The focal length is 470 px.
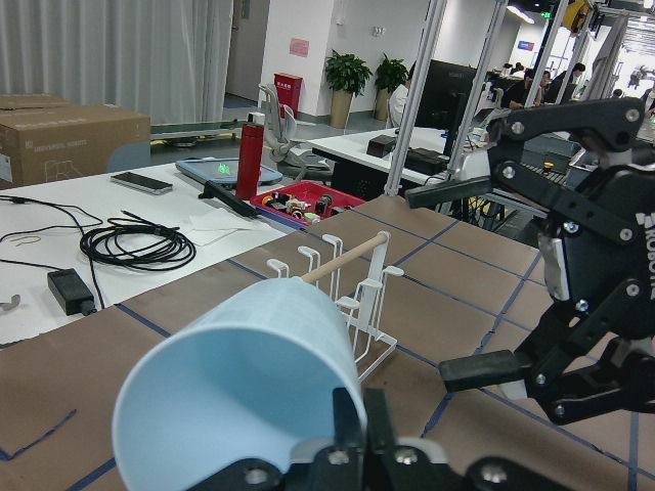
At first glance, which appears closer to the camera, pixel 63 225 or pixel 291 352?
pixel 291 352

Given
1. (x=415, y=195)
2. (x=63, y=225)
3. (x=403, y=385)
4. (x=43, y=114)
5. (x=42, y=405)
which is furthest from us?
(x=43, y=114)

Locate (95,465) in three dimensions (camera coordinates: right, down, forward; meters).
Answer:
(-0.236, 0.220, 0.477)

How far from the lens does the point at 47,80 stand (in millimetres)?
3258

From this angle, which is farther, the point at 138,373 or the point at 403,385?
the point at 403,385

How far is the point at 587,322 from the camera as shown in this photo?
0.21m

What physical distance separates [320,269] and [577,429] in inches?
17.13

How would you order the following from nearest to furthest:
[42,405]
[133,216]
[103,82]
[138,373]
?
[138,373] < [42,405] < [133,216] < [103,82]

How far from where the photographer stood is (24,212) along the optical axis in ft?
3.58

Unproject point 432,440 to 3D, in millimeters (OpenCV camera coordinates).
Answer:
(128, 242, 595)

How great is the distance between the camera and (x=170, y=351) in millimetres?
160

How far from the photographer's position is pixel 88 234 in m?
1.02

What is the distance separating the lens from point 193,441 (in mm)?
168

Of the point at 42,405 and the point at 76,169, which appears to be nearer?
the point at 42,405

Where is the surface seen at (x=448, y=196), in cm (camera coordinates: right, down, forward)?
(5.7, -2.4, 22.7)

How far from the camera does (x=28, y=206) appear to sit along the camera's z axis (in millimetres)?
1124

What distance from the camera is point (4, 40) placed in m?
2.96

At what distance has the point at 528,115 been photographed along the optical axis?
0.19 meters

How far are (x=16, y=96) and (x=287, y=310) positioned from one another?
11.762ft

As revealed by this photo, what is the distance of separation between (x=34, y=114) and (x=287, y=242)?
2.44 m

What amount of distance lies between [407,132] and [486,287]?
53.7 centimetres

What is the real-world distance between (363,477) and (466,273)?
98.3 cm

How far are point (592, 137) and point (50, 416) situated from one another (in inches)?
22.59
